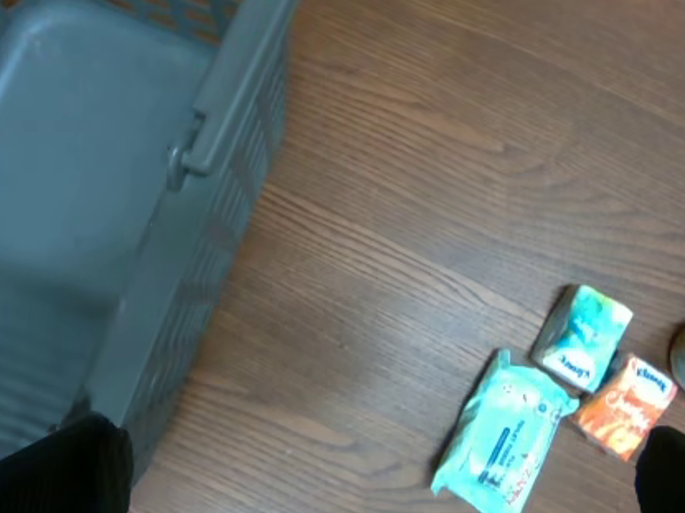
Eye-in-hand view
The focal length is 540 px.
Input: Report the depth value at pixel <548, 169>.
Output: About 45.9 cm.
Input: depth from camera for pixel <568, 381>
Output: About 41.7 cm.
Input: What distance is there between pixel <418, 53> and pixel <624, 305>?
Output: About 28.5 cm.
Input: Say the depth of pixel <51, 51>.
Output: About 44.5 cm.
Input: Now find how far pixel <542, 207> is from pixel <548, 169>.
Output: About 3.5 cm.
